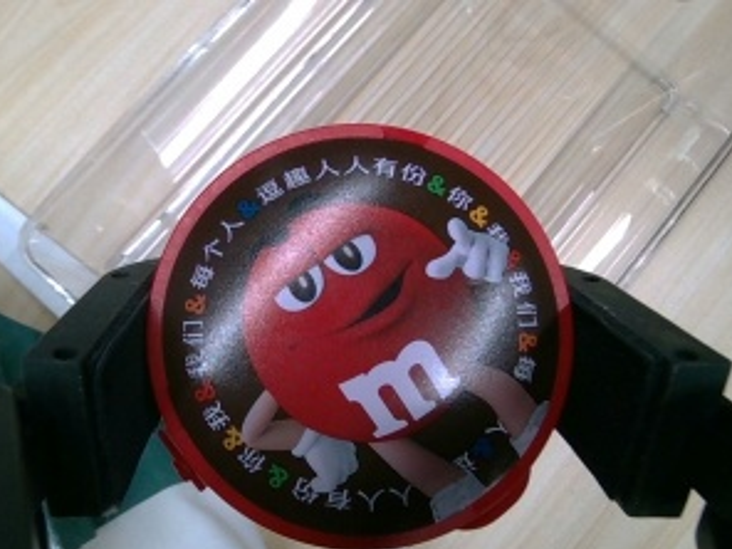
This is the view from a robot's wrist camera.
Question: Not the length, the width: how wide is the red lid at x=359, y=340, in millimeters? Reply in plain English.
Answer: The physical width of the red lid at x=359, y=340 comes out to 66 millimeters.

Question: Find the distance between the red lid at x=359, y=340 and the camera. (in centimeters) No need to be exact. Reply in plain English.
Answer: From the viewpoint of this photo, the red lid at x=359, y=340 is 8 centimeters away.

